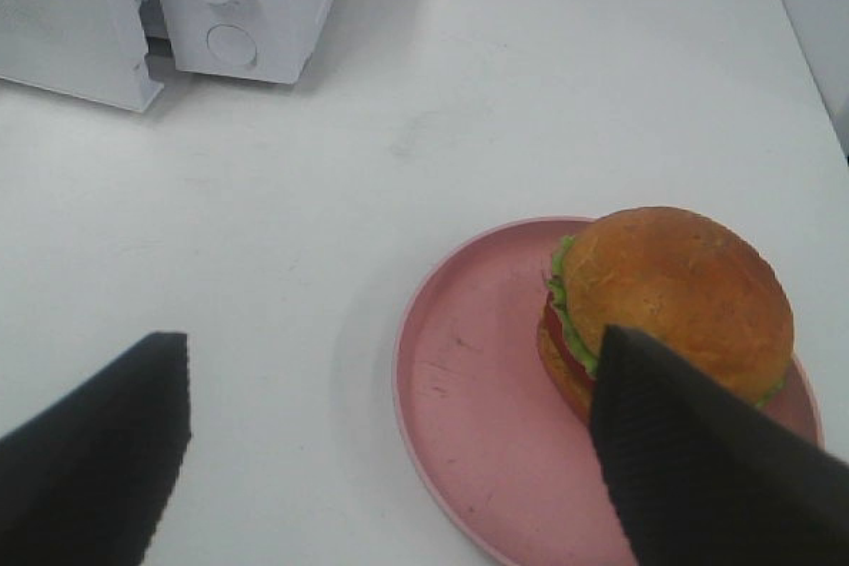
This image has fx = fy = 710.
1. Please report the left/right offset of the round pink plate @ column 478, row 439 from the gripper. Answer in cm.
4.8 right
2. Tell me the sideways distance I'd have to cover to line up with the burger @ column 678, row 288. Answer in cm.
13.0 right
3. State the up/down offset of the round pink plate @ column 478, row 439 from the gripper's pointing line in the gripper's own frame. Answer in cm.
17.6 down
